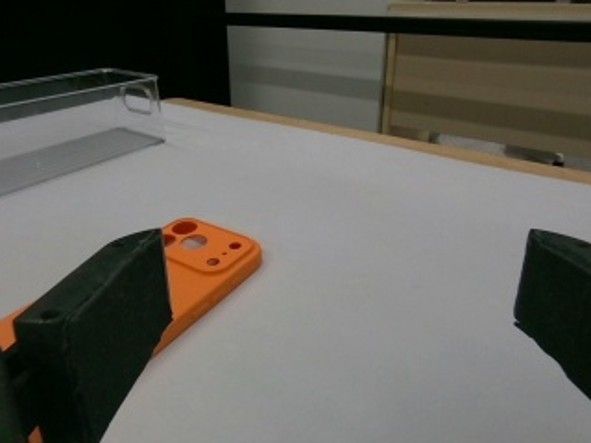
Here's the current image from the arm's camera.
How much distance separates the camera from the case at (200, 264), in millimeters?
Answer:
240 millimeters
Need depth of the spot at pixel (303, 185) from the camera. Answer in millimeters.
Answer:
364 millimeters
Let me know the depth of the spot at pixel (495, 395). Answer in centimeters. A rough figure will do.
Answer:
17 centimeters
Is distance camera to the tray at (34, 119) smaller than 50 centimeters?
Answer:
Yes
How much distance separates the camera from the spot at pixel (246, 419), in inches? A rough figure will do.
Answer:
7 inches
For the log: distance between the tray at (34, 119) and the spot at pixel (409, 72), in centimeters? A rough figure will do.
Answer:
132 centimeters
